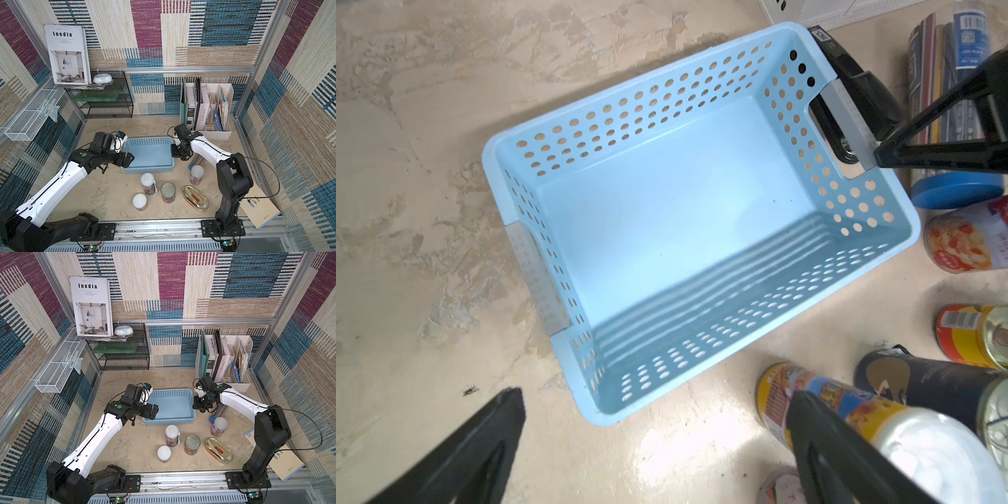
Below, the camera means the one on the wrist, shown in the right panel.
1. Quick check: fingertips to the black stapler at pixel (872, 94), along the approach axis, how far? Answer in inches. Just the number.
10
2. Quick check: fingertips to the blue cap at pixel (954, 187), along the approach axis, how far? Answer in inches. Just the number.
8
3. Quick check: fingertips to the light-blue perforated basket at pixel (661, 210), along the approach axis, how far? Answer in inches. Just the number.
8
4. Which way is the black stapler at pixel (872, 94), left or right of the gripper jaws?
right
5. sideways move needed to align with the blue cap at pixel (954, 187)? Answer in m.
0.29 to the right
